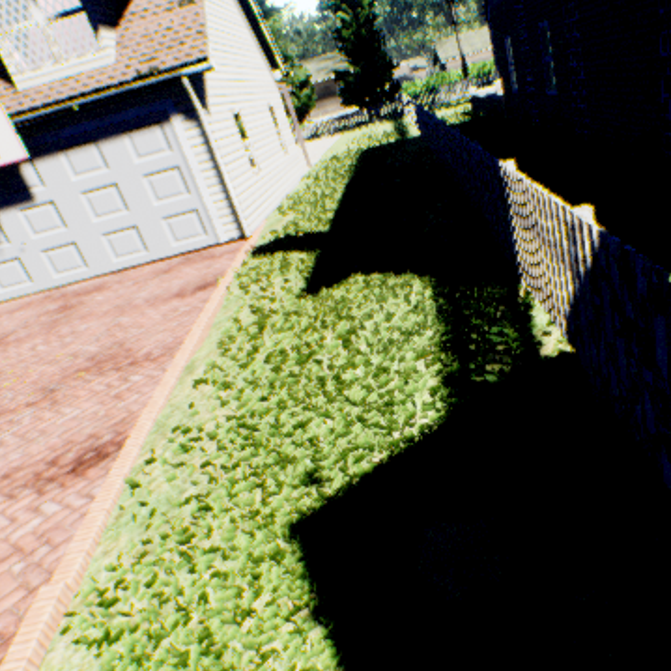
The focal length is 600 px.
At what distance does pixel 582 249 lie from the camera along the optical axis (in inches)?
149

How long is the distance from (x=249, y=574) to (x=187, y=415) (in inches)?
113

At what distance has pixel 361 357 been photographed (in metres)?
6.31

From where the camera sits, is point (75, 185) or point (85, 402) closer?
point (85, 402)

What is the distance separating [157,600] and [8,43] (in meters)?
13.8

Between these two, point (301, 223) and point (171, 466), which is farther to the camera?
point (301, 223)

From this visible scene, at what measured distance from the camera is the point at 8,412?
844 cm

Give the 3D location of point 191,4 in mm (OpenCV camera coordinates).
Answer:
(-2830, -6759, 14309)

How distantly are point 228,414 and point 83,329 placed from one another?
5.99 meters

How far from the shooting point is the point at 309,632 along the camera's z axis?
3.54m

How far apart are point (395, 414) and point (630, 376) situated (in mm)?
2310

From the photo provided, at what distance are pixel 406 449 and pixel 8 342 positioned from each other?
9728 millimetres

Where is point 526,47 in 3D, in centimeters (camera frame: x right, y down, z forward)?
(538, -782, 1719)

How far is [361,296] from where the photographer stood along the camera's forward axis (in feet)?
26.4

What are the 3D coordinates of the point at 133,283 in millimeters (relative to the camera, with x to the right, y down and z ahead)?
(-4173, -979, 13899)

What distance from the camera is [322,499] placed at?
14.8 ft

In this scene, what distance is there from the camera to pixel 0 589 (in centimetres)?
488

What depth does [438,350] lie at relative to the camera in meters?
5.95

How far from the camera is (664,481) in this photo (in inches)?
117

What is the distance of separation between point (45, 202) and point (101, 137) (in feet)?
6.67

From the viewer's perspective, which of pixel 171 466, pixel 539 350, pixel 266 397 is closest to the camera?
pixel 539 350

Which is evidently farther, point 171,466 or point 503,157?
point 503,157

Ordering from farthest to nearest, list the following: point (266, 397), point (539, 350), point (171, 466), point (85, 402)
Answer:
point (85, 402) → point (266, 397) → point (171, 466) → point (539, 350)
